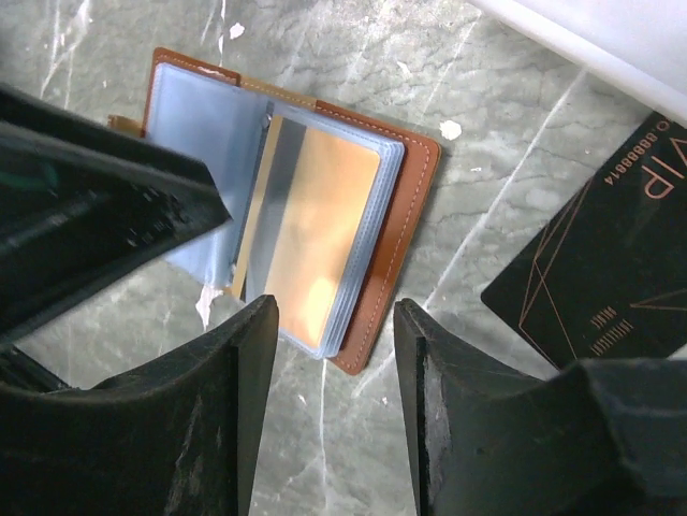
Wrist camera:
Operator: From the camera's viewpoint, is the spot at pixel (x=611, y=74) closer in than the spot at pixel (x=284, y=356)? Answer yes or no.
Robot: Yes.
Operator: Out of the spot at pixel (x=448, y=166) and the spot at pixel (x=266, y=44), which one is the farther away?
Robot: spot at pixel (x=266, y=44)
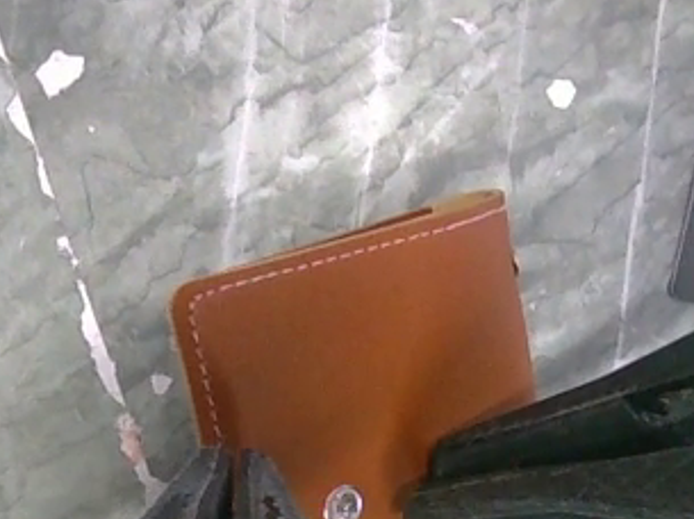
Operator: From the camera's viewpoint, is the spot at pixel (x=105, y=408) closer in than the spot at pixel (x=199, y=497)? Answer yes or no.
Robot: No.
Operator: Out of the spot at pixel (x=547, y=353) and the spot at pixel (x=686, y=385), which one is the farther away?
Robot: spot at pixel (x=547, y=353)
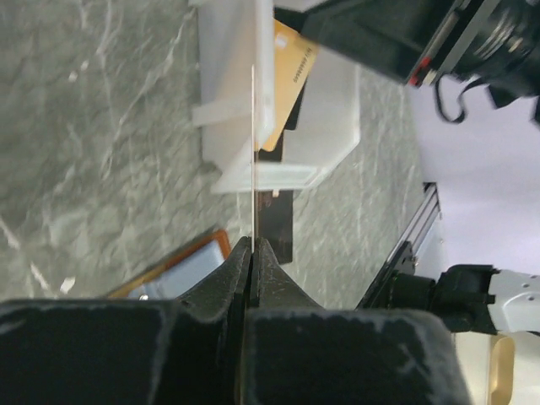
Operator: From the camera's viewpoint, is the spot at pixel (x=341, y=291) closer in than the spot at pixel (x=513, y=225)? Answer yes or no.
Robot: Yes.
Operator: Out of the spot at pixel (x=415, y=23) and the spot at pixel (x=352, y=275), which one is the farther away?
Robot: spot at pixel (x=352, y=275)
